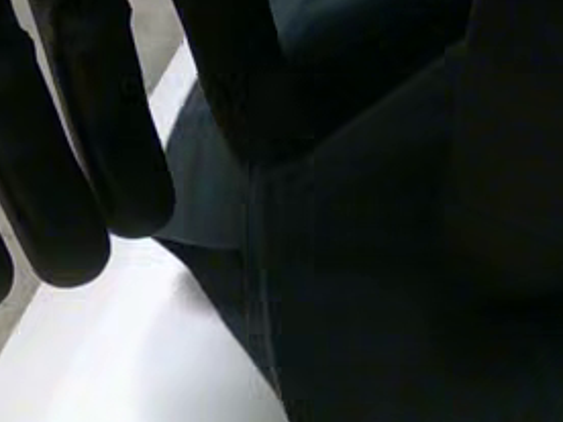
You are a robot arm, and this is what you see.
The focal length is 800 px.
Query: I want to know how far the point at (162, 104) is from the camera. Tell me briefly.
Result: It's roughly 0.537 m from the lens.
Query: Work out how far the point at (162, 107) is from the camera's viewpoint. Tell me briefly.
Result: It's roughly 0.532 m from the lens.
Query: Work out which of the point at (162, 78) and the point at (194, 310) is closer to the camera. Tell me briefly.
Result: The point at (194, 310), it seems.
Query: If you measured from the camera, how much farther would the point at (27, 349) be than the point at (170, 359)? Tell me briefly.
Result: My estimate is 0.177 m.
